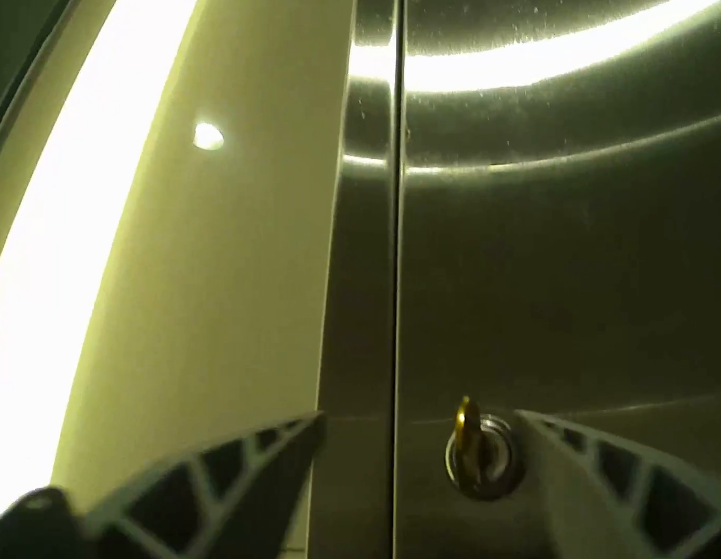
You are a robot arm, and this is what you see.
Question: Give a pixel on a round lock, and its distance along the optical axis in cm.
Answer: <480, 461>, 13 centimetres

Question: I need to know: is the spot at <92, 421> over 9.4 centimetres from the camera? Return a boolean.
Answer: True

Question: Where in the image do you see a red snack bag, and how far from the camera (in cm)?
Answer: Not visible.

